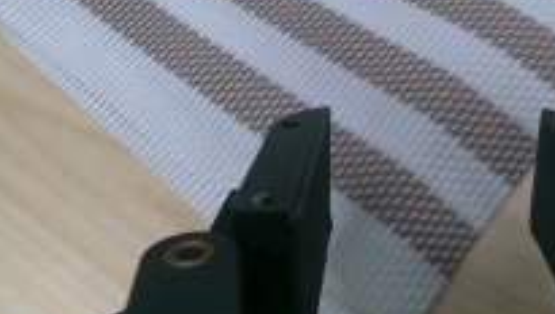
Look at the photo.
I need the actual distance from the point at column 307, row 71 to the point at column 315, row 14, not the on-screen one. In cm, please.
Answer: 1.6 centimetres.
Relative to the camera, is the point at column 41, row 79 farther off than the point at column 423, row 166?
Options: No | Yes
Answer: Yes
I wonder if the point at column 250, row 44 is further away from the camera than the point at column 456, row 220.
Options: Yes | No
Answer: Yes
depth of the point at column 307, row 71
Options: 13.6 centimetres | 6.4 centimetres | 1.5 centimetres | 3.1 centimetres
Answer: 13.6 centimetres
From where this photo was taken, how far away is the point at column 553, row 33?
Options: 38.8 centimetres | 22.0 centimetres | 12.5 centimetres | 68.4 centimetres
Answer: 12.5 centimetres
